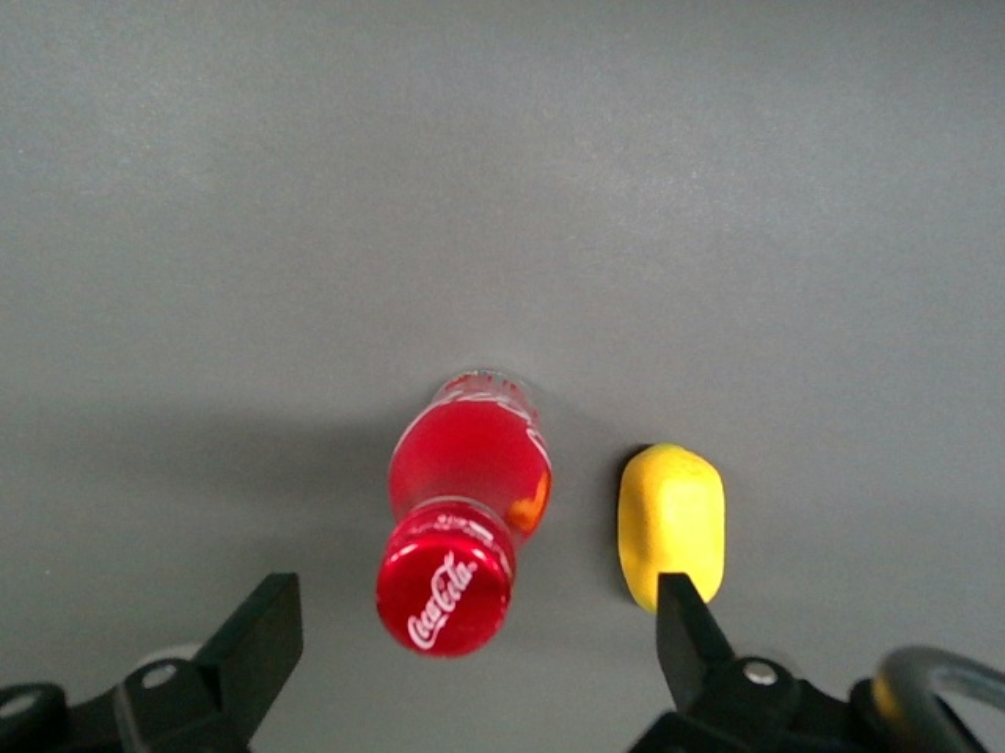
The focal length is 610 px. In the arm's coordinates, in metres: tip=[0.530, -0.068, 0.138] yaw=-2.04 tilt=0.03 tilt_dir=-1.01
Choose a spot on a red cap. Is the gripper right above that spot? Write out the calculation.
Red cap: pixel (445, 581)
Spot straight below the gripper: (472, 584)
Offset right in the image ~ -0.003 m
Offset up in the image ~ 0.019 m
Image right, in the arm's axes = (cos(yaw), sin(yaw)) = (cos(-2.04), sin(-2.04)) = (-0.452, -0.892)
Image up, in the arm's axes = (-sin(yaw), cos(yaw)) = (0.892, -0.452)
Move = offset right * image right + offset up * image up = -0.003 * (-0.452, -0.892) + 0.019 * (0.892, -0.452) = (0.018, -0.006) m
Goal = tip + move = (0.530, -0.068) + (0.018, -0.006) = (0.548, -0.074) m
Distance to move = sqrt(0.018**2 + (-0.006)**2) = 0.019 m
Lined up (within 0.02 m)? 0.019 < 0.02, so yes
